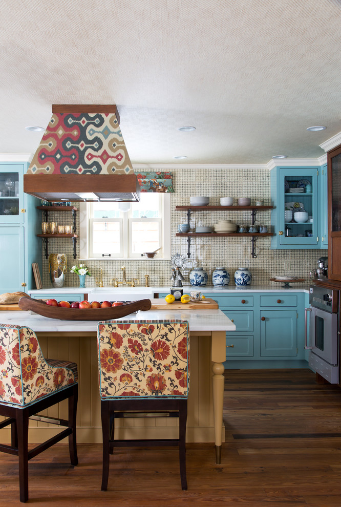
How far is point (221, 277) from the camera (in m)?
4.855
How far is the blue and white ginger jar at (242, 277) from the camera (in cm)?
483.2
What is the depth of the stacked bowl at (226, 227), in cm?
485.7
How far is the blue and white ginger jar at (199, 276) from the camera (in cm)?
484.0
